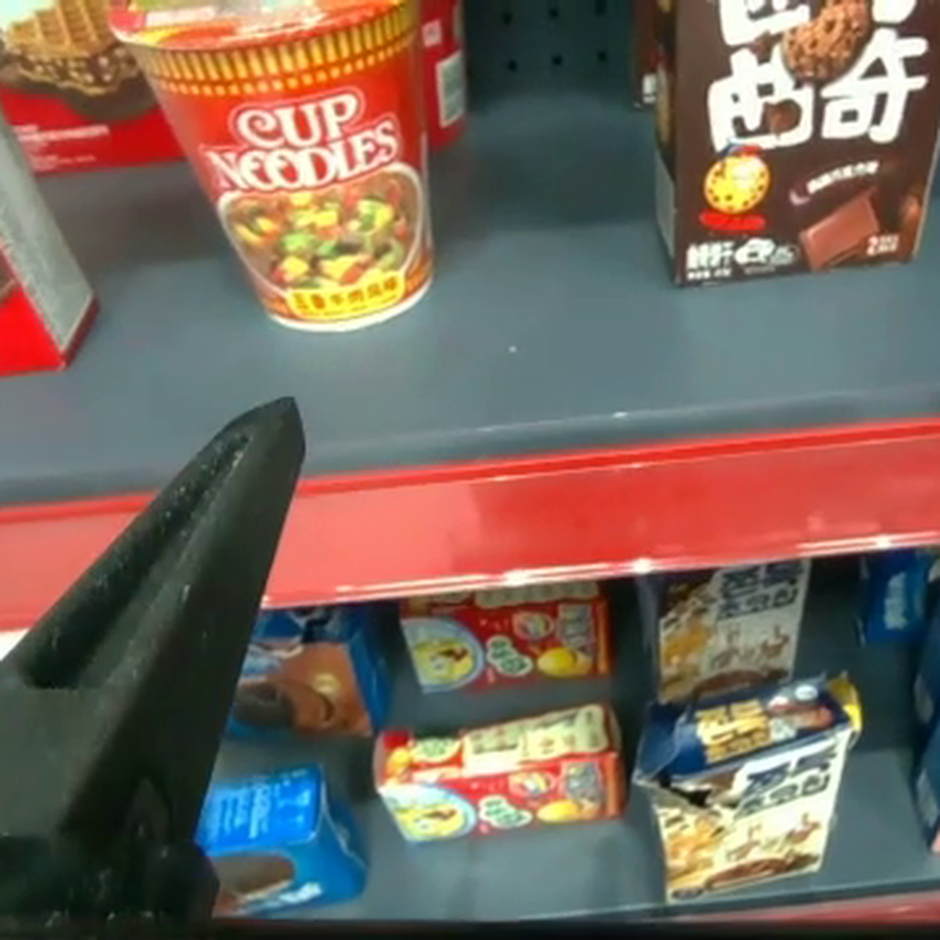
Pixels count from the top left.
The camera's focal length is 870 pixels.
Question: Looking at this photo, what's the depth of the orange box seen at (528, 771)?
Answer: The depth is 559 mm.

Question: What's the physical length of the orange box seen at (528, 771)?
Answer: Approximately 157 mm.

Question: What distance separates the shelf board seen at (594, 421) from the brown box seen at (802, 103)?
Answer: The distance is about 123 mm.

